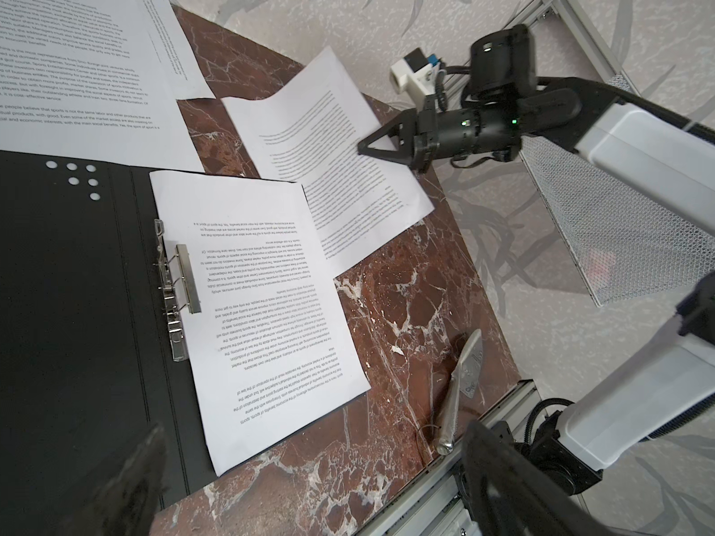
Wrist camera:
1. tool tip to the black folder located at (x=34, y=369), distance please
I estimate 24.6 cm.
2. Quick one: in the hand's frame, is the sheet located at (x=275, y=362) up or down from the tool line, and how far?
The gripper's vertical error to the sheet located at (x=275, y=362), expressed in its own frame, is 15.5 cm down.
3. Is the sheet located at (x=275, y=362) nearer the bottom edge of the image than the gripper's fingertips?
No.
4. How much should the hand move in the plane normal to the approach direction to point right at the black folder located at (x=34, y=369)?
The gripper should go 20.6 cm left and 7.7 cm down.
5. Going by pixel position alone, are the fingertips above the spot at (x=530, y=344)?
No.
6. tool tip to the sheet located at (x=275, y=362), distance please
I estimate 25.6 cm.
